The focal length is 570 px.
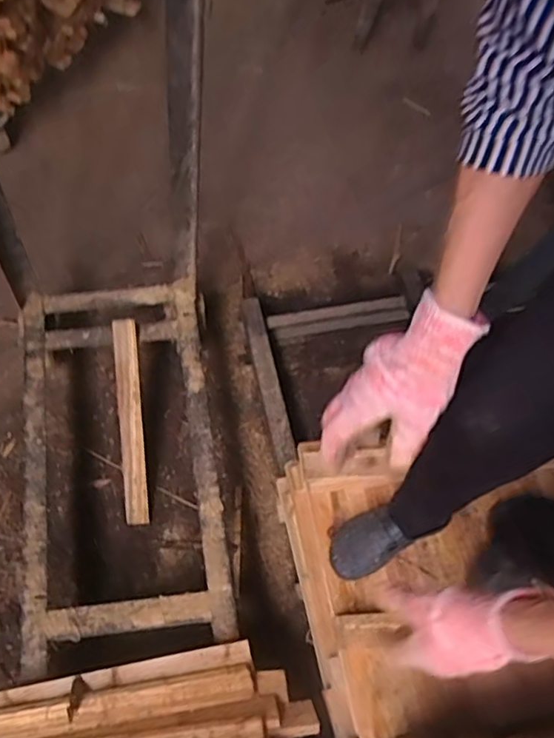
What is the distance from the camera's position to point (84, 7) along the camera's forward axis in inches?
71.16

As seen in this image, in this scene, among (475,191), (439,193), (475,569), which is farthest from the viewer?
(439,193)

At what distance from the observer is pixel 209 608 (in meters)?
1.07

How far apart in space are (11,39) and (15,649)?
1.61 metres

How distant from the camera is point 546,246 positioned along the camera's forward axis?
1.944 ft

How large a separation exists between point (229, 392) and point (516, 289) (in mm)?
997

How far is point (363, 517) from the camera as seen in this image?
1.05 metres

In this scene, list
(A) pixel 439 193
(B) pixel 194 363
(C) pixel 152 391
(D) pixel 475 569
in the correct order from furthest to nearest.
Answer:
1. (A) pixel 439 193
2. (C) pixel 152 391
3. (B) pixel 194 363
4. (D) pixel 475 569

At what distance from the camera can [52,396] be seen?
1.43 m

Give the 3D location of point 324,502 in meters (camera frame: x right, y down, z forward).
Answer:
(0.084, 0.252, 1.080)

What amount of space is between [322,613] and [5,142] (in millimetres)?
1775

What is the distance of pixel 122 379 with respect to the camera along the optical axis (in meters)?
1.32

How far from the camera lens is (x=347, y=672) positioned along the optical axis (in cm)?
94.1

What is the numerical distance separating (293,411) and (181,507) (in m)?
0.38

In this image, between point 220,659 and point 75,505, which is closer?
point 220,659

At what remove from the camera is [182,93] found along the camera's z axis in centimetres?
95.4

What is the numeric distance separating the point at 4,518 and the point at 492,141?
128.8 cm

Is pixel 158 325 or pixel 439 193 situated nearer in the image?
pixel 158 325

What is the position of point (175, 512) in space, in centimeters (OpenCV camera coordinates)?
(-24.7, 35.0, 134.6)

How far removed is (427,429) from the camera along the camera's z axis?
483 mm

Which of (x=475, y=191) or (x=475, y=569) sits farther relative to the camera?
(x=475, y=569)

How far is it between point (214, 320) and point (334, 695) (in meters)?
1.00

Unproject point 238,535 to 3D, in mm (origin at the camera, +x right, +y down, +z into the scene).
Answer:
(-94, 396, 1331)
